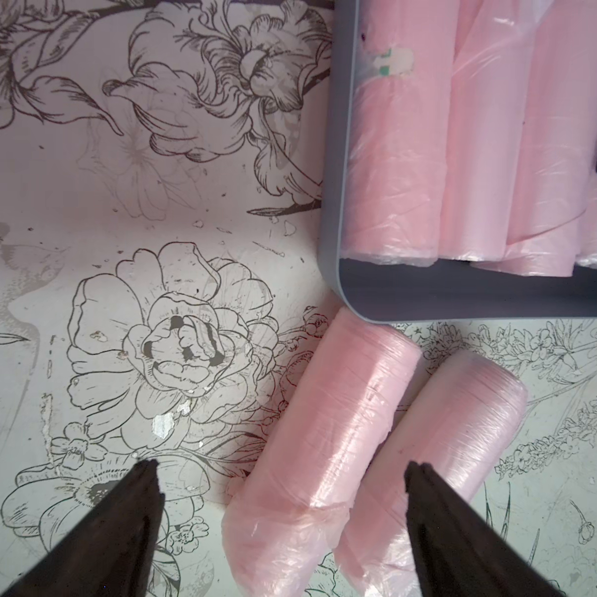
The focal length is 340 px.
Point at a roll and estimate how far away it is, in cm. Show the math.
Pixel: (286, 515)
Endpoints: (272, 434), (358, 483)
Apparent size = sqrt((358 - 272)**2 + (483 - 434)**2) = 99 px
Real size ~ 4.7 cm
Distance from the camera = focal length * real size / apparent size = 340 * 4.7 / 99 = 16.1 cm
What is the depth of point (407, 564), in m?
0.181
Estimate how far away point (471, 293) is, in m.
0.215
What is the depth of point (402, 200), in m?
0.146
